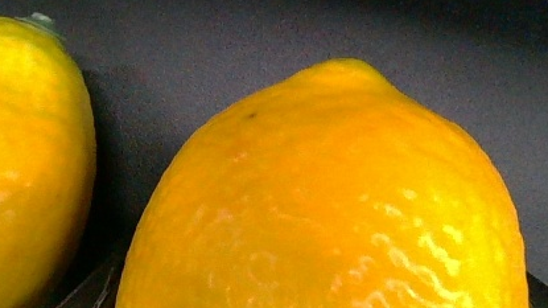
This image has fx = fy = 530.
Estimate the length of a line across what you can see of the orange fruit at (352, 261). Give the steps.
True span ≈ 5.5 cm
Edge pixels: (127, 261), (523, 261)
Apparent span = 523 - 127 = 396 px
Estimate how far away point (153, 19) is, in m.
0.13
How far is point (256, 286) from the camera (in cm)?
6.1
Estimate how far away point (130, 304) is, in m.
0.07
